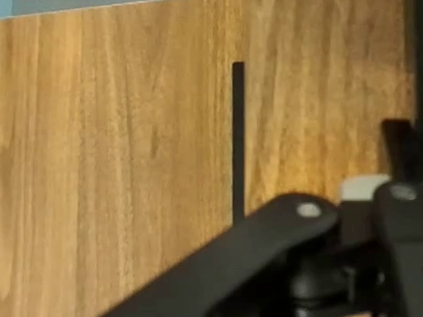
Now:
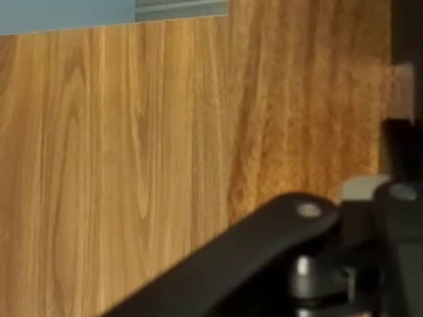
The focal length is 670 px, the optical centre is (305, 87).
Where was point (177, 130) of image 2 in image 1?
[56, 167]
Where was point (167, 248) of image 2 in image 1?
out of view
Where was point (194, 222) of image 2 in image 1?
[79, 300]
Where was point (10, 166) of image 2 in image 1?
out of view
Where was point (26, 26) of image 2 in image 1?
out of view
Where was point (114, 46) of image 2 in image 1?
out of view
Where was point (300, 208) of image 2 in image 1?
on the gripper
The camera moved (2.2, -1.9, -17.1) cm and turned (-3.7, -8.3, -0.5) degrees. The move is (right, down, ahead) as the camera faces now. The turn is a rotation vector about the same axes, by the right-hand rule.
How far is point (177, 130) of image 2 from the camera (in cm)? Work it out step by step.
Match in image 1: (56, 167)
Lens distortion: small
Corrected for the turn = (56, 167) rotated by (3.7, 8.3, 0.5) degrees = (162, 119)
Disparity in x = 162 − 177 = -15 px
Pixels from centre = 162 − 305 = -143 px
Depth = (focal length × move right − pixels from centre × move ahead) / disparity = (670 × 2.2 − (-143) × (-17.1)) / (-15) = (1474 − 2445.3) / (-15) = -971.3 / (-15) = 64.8 cm
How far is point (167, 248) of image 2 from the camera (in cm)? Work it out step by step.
Match in image 1: out of view, so can't triangulate
Estimated depth ≈ 66.0 cm
